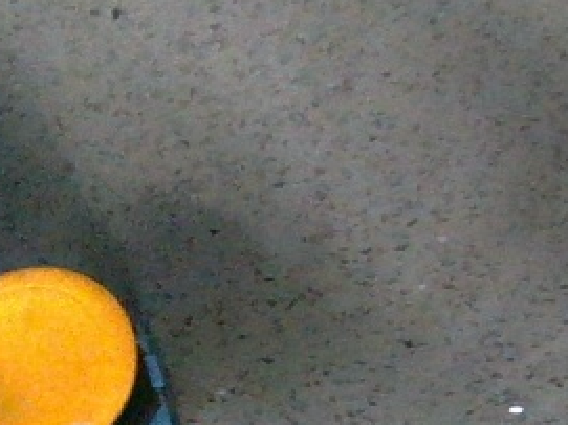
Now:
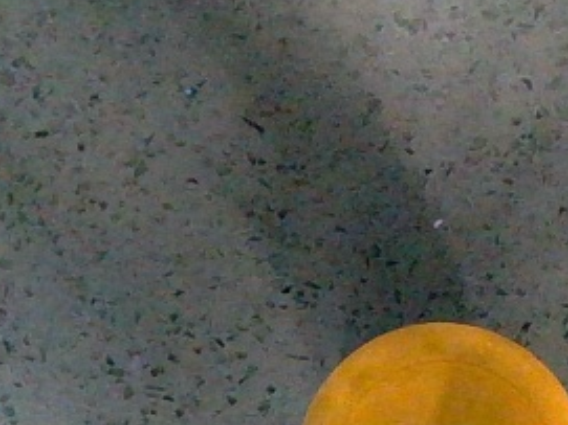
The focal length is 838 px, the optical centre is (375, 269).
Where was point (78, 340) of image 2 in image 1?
out of view
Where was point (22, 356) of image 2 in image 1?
out of view
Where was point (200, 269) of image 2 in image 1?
out of view
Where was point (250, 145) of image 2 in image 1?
out of view
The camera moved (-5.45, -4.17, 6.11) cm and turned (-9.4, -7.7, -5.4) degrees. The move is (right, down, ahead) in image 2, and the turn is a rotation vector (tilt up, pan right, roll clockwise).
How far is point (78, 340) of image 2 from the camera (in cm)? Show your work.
Match in image 1: out of view, so can't triangulate
Estimated depth ≈ 18.7 cm
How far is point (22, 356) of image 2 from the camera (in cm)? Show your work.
Match in image 1: out of view, so can't triangulate
Estimated depth ≈ 18.7 cm
